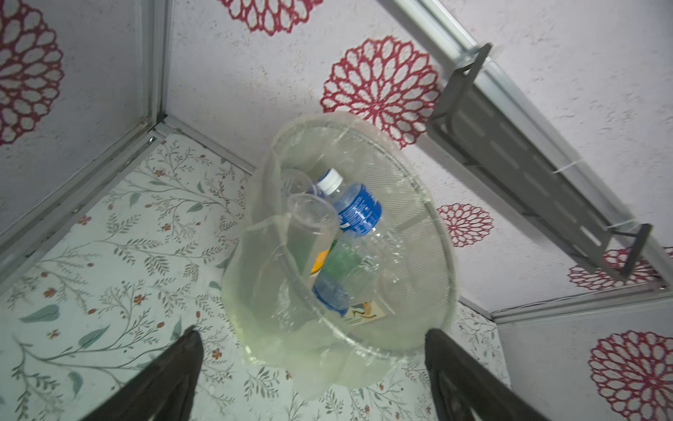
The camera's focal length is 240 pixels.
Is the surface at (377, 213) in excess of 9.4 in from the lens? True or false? true
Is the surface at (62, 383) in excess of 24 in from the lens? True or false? false
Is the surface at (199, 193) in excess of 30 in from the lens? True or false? false
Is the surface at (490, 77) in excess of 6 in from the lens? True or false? true
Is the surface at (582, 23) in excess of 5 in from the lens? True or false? true
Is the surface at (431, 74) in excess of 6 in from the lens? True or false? true
